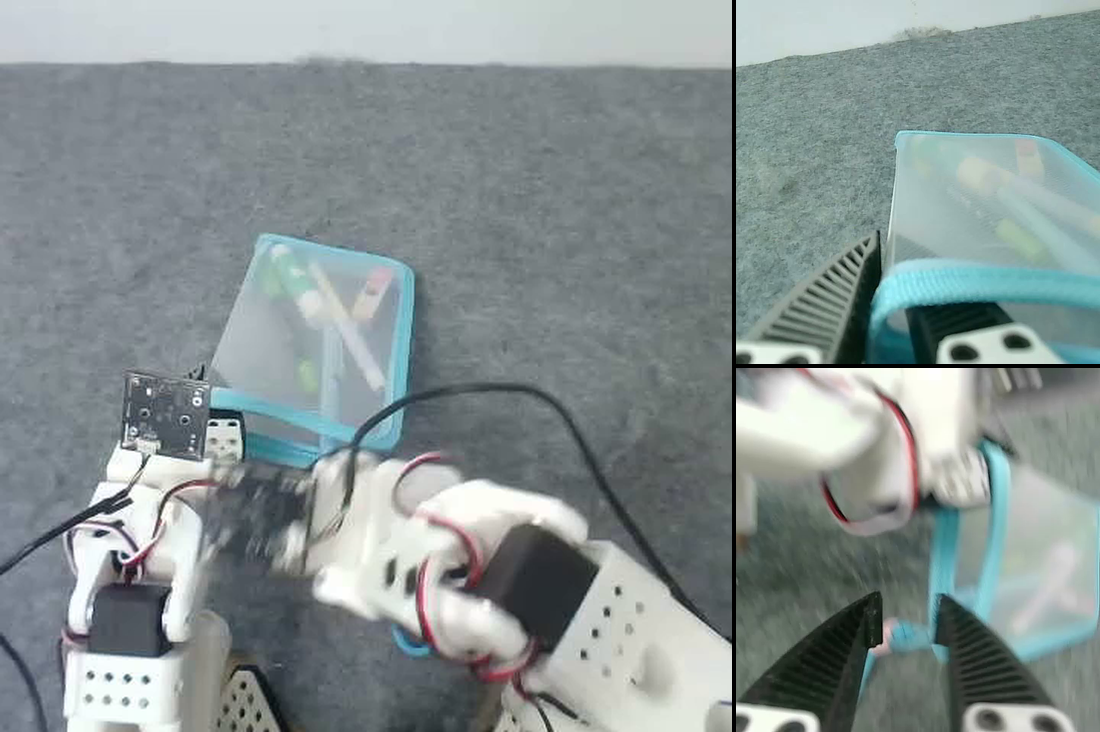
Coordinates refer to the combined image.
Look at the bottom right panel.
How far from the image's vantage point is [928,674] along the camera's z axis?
261mm

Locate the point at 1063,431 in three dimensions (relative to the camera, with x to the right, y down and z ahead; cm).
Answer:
(14.4, -11.8, 34.3)

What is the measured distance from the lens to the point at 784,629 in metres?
0.231

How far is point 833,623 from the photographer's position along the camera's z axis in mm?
109

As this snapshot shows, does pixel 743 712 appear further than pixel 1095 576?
No

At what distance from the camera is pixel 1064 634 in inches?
12.18

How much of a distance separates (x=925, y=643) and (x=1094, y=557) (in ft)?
0.623

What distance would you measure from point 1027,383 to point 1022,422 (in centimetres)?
4.3

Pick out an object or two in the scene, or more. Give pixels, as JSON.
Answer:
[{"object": "zipper band", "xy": [944, 557]}]

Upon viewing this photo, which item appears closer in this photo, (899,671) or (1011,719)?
(1011,719)

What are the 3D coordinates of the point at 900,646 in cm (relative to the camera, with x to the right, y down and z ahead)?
(-1.3, 7.2, 25.6)

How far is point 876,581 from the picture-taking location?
10.12 inches

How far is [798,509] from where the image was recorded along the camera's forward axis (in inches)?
9.68

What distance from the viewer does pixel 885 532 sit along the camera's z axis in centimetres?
26.6

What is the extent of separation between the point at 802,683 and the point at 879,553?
17.9 cm

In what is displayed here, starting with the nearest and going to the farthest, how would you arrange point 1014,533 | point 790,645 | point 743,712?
point 743,712 → point 790,645 → point 1014,533

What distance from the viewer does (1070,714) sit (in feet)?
0.981

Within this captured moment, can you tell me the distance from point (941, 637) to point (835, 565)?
0.152m
